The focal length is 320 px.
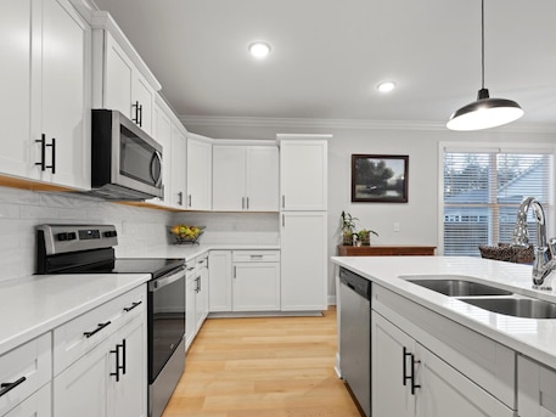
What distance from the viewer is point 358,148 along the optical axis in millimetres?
4788

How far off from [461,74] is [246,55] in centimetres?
216

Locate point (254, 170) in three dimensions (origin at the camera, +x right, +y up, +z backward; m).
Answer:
(-0.31, 0.49, -4.30)

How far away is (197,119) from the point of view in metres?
4.57

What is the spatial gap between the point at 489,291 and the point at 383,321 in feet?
1.69

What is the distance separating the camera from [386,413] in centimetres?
153

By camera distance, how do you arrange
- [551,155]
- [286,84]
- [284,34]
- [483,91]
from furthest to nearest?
[551,155] → [286,84] → [284,34] → [483,91]

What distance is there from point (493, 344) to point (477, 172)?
4900 mm

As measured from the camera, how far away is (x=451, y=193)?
4913 millimetres

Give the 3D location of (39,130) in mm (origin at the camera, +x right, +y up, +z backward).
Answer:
(-999, 323, -1362)

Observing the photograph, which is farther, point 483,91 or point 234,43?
point 234,43

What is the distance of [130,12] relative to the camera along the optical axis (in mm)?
2354

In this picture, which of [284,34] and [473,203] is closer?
[284,34]

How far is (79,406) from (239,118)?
13.3 ft

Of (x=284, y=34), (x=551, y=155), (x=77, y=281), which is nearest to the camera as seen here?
(x=77, y=281)

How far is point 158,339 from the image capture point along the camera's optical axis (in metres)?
1.82

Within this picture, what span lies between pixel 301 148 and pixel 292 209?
780 mm

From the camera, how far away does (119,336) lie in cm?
137

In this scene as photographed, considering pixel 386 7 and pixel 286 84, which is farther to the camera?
pixel 286 84

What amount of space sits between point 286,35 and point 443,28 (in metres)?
1.20

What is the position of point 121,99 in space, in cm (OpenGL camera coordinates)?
(-98, 68, -204)

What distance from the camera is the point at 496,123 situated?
2.19 m

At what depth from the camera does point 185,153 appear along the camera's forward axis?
154 inches
